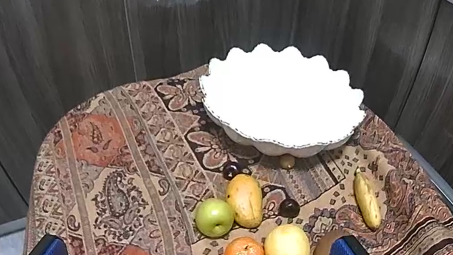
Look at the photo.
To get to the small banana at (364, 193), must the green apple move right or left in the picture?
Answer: right
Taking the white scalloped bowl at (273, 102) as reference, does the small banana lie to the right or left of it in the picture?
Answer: right
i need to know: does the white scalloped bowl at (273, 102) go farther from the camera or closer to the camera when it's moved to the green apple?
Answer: closer
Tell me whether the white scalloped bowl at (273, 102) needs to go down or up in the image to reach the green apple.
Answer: down
